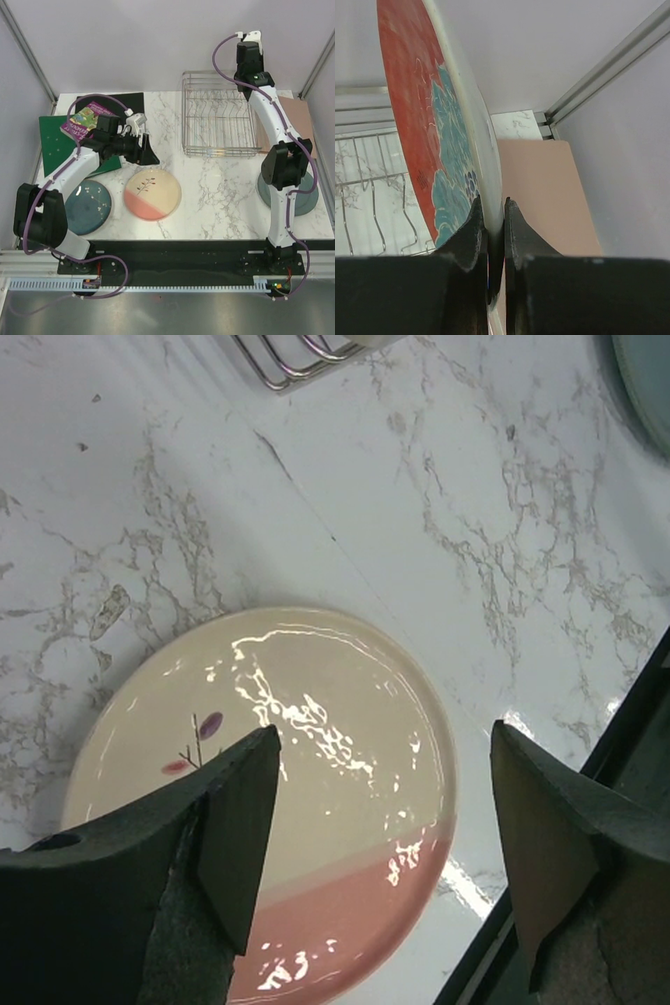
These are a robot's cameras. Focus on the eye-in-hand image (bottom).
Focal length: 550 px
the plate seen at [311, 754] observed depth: 294 mm.
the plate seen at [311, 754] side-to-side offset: Left 40 mm.
